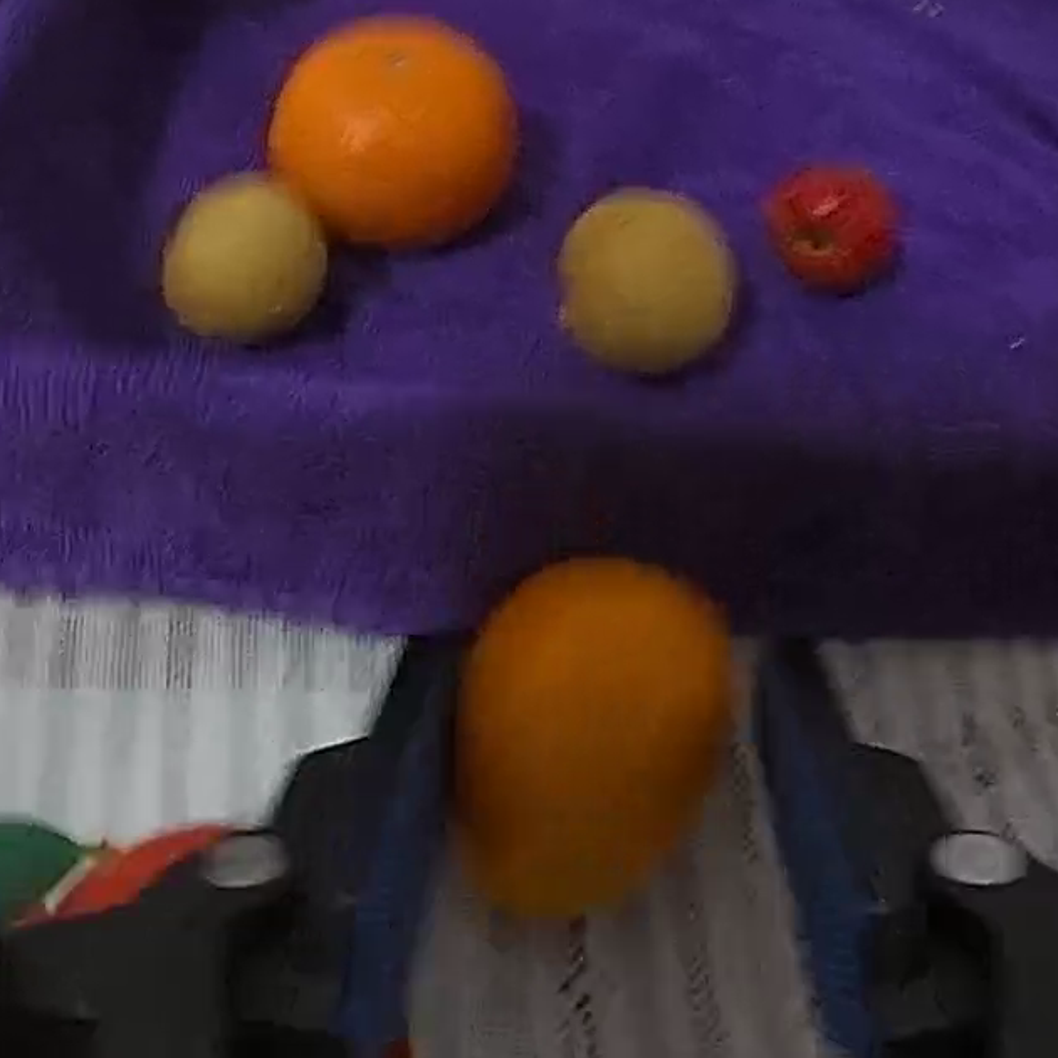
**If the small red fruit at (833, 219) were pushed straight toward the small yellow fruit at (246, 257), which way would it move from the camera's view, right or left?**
Left.

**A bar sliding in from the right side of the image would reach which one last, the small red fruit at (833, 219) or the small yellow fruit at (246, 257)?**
The small yellow fruit.

